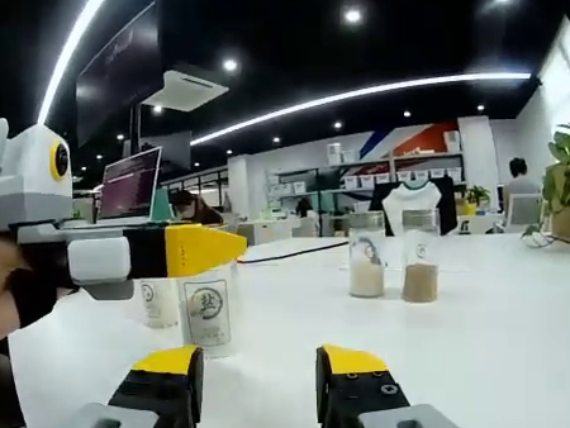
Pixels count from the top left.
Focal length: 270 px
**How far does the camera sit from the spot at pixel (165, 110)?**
The spot at pixel (165, 110) sits about 3910 millimeters away.

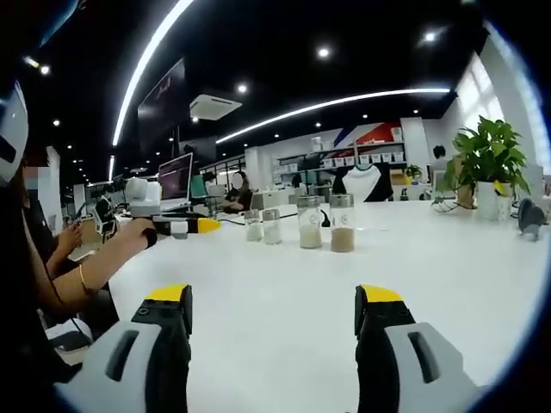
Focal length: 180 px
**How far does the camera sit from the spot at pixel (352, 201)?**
The spot at pixel (352, 201) sits about 356 millimeters away.

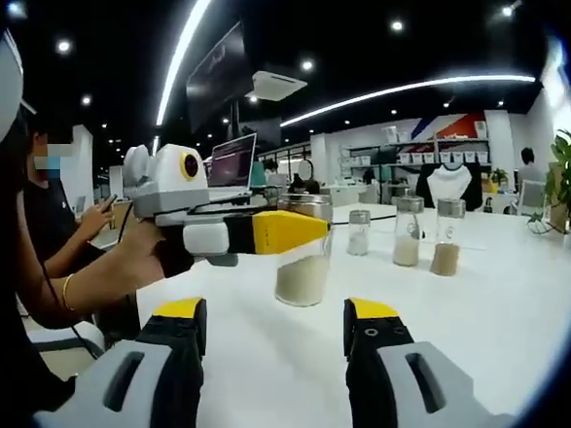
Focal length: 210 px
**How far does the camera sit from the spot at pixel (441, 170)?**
The spot at pixel (441, 170) sits about 955 millimeters away.

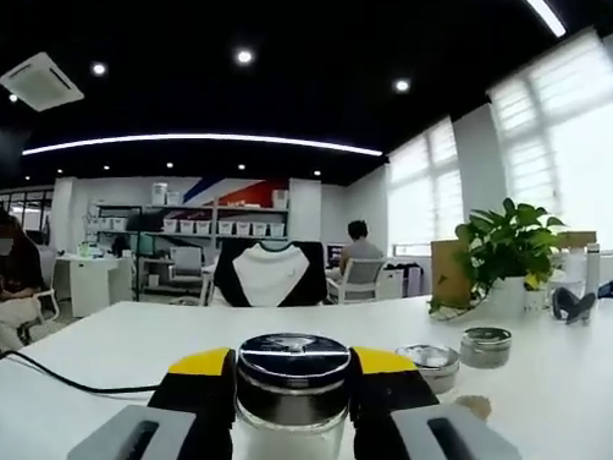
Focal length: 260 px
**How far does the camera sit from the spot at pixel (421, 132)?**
The spot at pixel (421, 132) sits about 3282 millimeters away.

